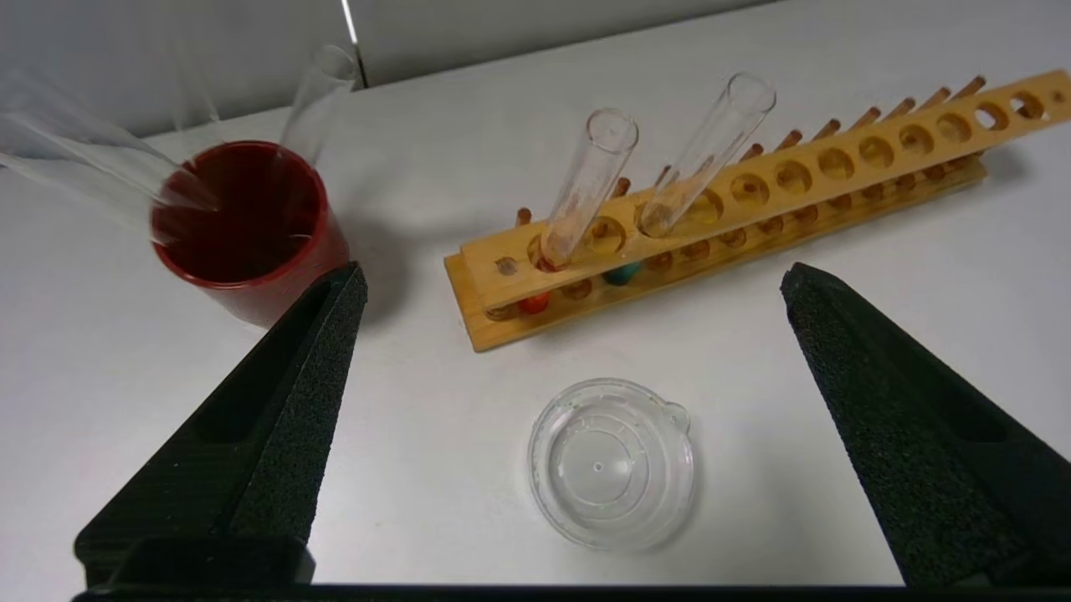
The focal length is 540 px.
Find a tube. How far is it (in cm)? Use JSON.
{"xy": [745, 103], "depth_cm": 18.8}
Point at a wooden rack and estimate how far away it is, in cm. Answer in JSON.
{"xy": [812, 189], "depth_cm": 30.0}
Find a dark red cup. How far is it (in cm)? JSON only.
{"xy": [251, 252], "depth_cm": 31.0}
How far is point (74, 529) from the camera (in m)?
0.290
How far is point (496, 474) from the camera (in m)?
0.317
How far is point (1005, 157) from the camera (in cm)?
43.9
